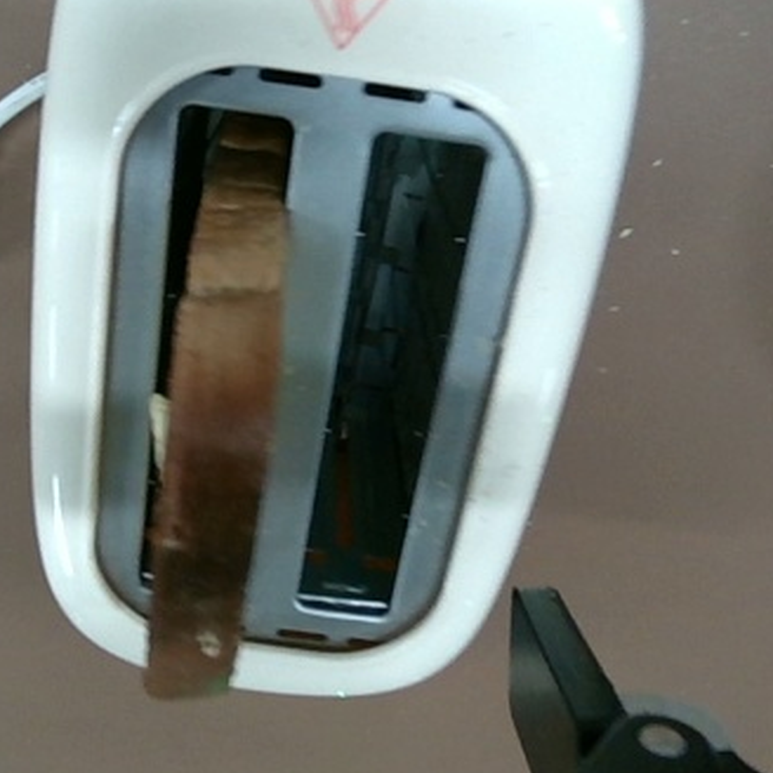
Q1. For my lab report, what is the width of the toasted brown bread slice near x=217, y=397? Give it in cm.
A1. Approx. 1.9 cm.

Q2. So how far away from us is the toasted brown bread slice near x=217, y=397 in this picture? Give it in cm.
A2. Approx. 16.2 cm.

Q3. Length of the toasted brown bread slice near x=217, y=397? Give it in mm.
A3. Approx. 122 mm.

